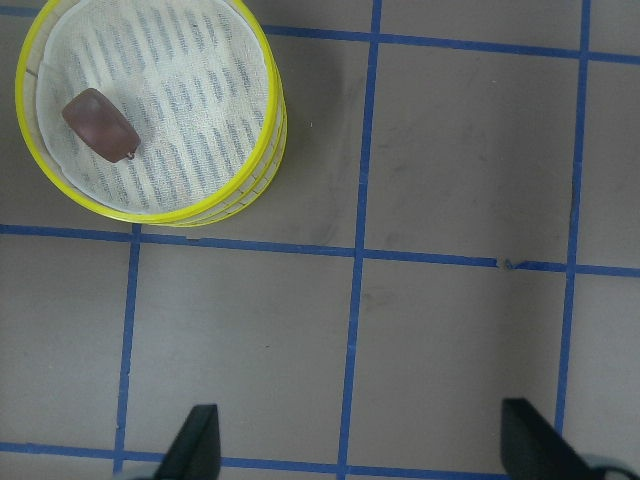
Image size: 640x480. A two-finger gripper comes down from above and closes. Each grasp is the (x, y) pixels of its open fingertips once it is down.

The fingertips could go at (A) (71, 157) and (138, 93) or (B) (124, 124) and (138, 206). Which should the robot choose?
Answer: A

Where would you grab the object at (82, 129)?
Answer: [[83, 153], [135, 109]]

